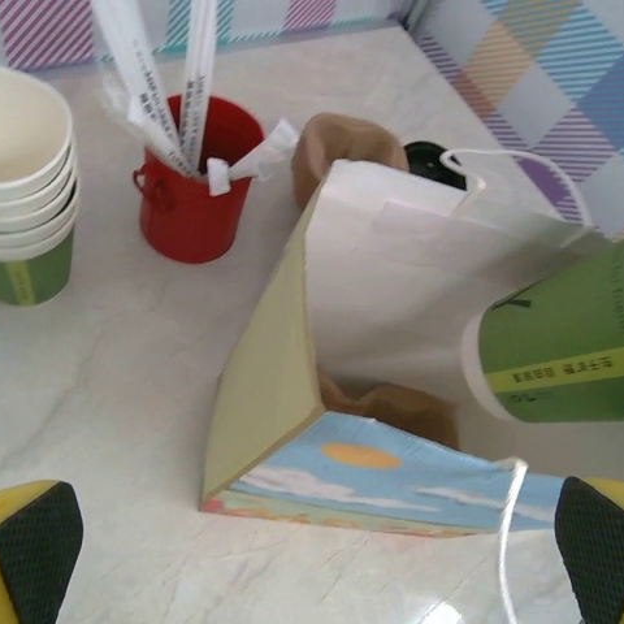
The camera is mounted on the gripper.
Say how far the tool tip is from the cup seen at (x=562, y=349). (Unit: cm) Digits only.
16.1
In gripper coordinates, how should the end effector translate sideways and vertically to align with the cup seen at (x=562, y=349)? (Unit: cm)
right by 10.4, down by 3.5
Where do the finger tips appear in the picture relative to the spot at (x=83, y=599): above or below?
above
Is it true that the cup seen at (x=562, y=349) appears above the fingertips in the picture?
yes
